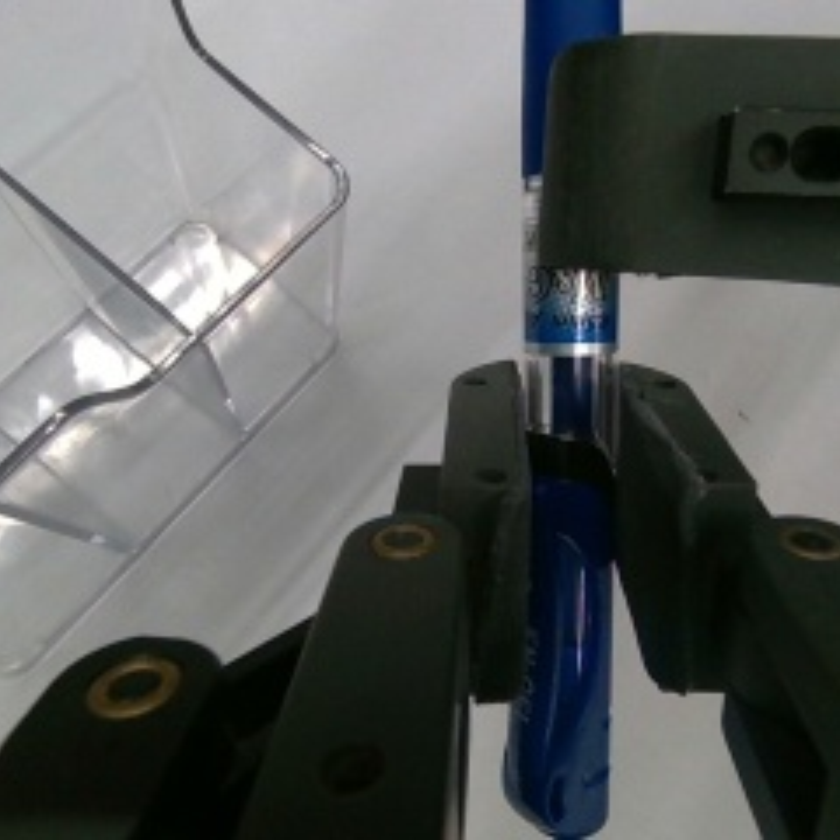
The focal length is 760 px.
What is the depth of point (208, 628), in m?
0.20
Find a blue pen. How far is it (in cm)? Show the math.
Pixel: (554, 775)
Opposite edges: (531, 418), (612, 420)
Size in pixels = √((612 - 531)² + (420 - 418)²) = 81 px
Real size ≈ 1.1 cm
Depth = focal length × real size / size in pixels = 760 × 1.1 / 81 = 10.3 cm
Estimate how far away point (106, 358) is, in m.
0.21
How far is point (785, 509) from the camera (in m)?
0.25
